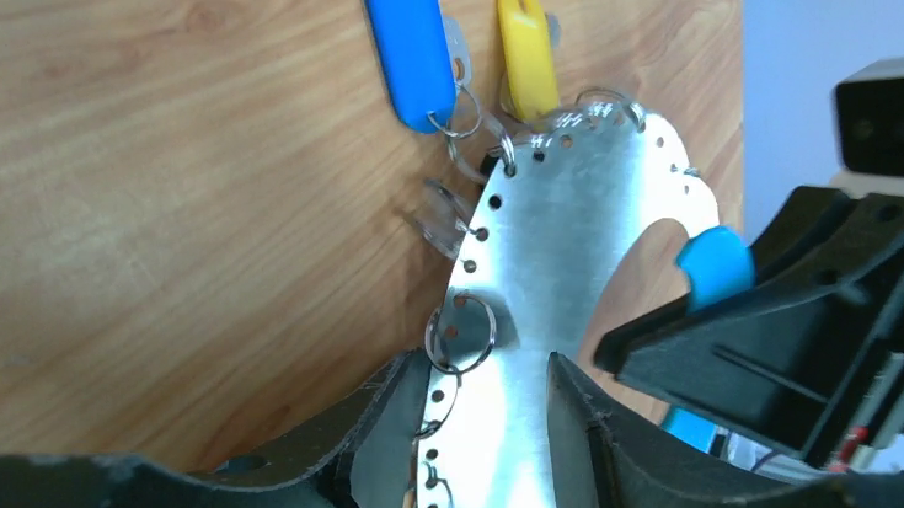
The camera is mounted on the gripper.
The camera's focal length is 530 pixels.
L/R of the bright blue grip at column 422, row 83 w.r.t. gripper = left
jaw tip to the yellow tag distance (metres) = 0.105
the bright blue grip at column 422, row 83 depth along approach from the gripper tips (metres) = 0.047
